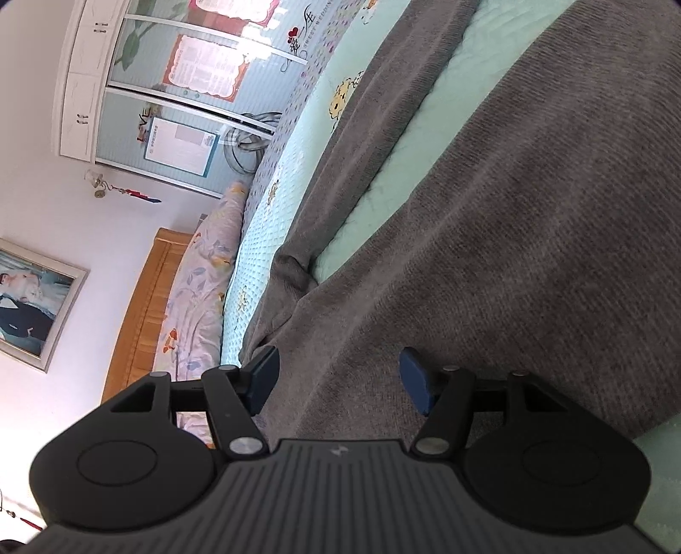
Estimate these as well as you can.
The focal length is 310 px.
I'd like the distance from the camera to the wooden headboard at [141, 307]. 1.53 m
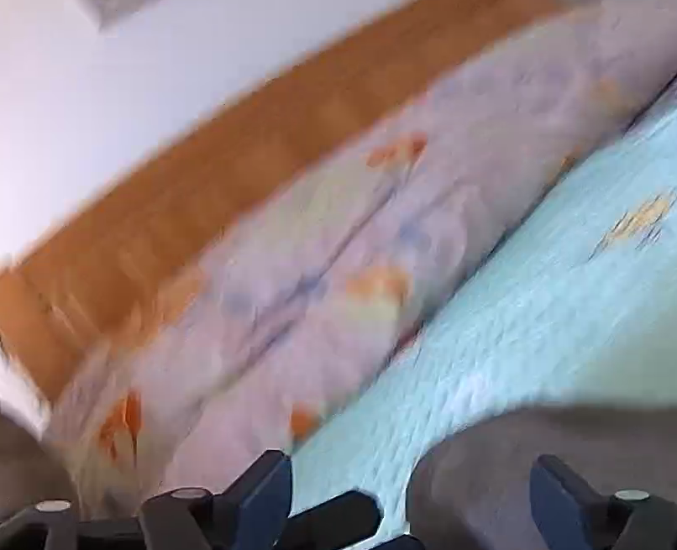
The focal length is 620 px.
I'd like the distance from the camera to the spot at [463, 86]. 1.10 m
